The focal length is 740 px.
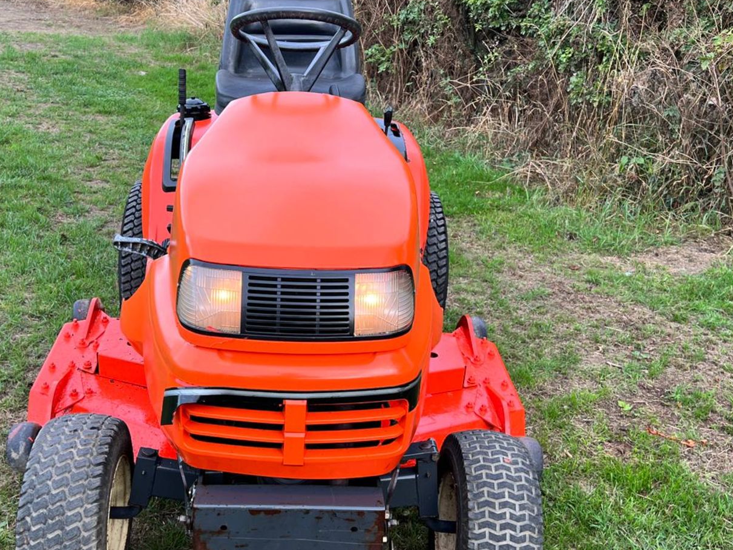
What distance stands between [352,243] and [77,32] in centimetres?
1103

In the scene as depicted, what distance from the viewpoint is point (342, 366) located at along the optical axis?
169cm

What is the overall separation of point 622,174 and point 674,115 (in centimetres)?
49

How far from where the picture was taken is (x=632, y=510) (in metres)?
2.65

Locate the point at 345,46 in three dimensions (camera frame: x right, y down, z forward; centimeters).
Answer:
(-10, -110, 357)

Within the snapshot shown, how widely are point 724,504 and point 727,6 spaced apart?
3.38 m

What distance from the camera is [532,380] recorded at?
3.40 m

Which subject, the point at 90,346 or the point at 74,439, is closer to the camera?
the point at 74,439

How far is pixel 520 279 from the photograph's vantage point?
14.4 ft

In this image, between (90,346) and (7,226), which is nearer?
(90,346)

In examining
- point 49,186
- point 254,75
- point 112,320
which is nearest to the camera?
point 112,320

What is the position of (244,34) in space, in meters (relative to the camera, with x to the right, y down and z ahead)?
(-0.48, -0.93, 2.85)

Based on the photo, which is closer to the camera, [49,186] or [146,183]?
[146,183]

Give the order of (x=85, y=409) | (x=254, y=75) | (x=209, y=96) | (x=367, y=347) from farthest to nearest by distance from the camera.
(x=209, y=96) > (x=254, y=75) > (x=85, y=409) > (x=367, y=347)

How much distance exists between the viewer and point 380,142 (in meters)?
2.02

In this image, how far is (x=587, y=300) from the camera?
4.18 metres

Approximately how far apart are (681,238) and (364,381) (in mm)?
3809

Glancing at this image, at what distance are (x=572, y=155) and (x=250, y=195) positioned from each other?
168 inches

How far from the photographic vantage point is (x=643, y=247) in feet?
15.9

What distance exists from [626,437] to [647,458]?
15 centimetres

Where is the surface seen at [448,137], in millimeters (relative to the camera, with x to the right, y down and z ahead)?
(714, -1218, 6621)

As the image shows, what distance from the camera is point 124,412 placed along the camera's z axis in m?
2.30

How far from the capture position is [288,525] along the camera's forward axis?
5.83 feet
